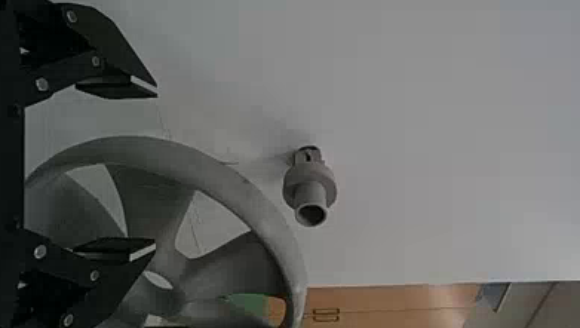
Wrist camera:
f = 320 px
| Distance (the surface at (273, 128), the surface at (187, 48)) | 0.14 m. |
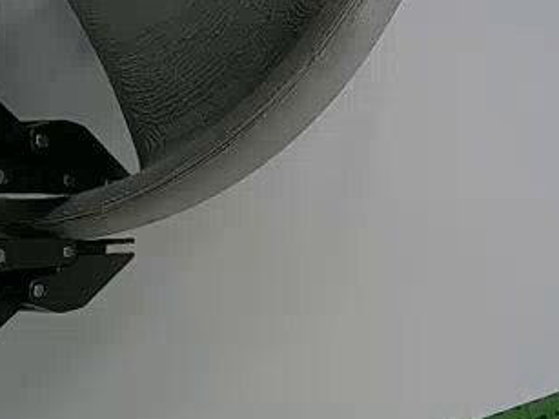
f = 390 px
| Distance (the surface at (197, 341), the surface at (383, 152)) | 0.14 m. |
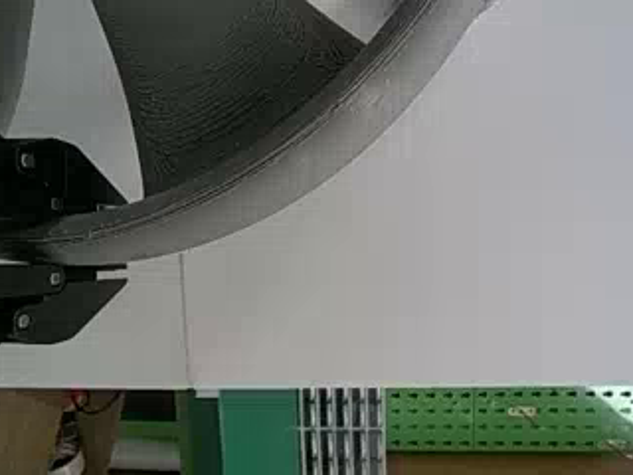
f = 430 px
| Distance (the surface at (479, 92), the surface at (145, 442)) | 1.19 m. |
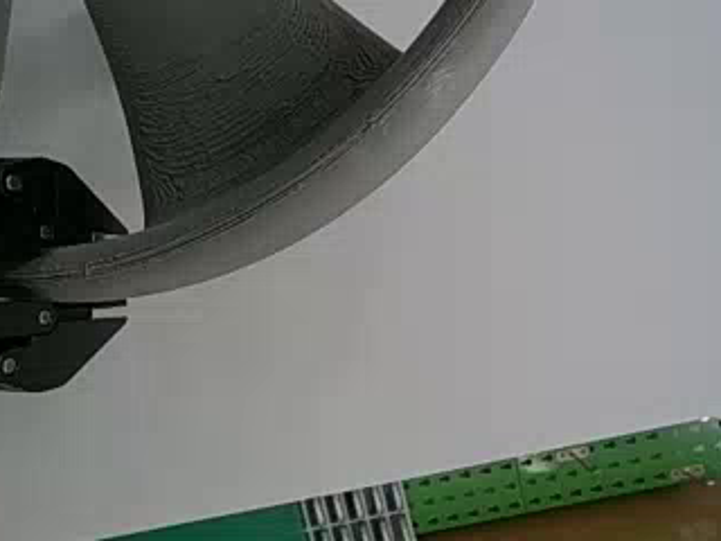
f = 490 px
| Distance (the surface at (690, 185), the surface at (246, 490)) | 0.30 m. |
